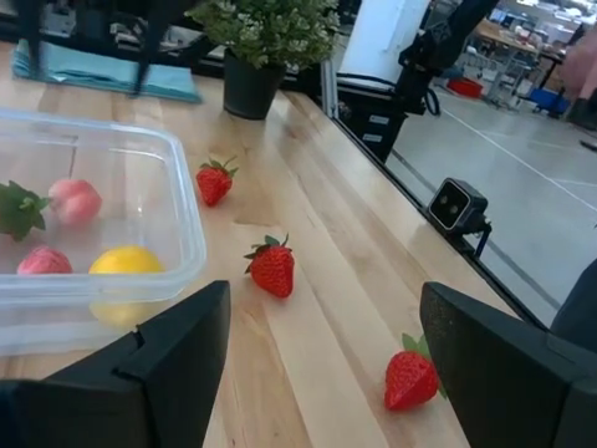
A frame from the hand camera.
Q1. Right or left: which direction should I push the yellow lemon to close its gap with the photo's centre line?
A1. right

Q2. Suppose a light puff of air blows the yellow lemon slightly toward the camera's right. Do the yellow lemon and the strawberry at (11, 207) end up closer together or further apart?
A2. further apart

Q3. When the strawberry at (11, 207) is dragged toward the photo's centre, which side of it leads, left or right?
A3. right

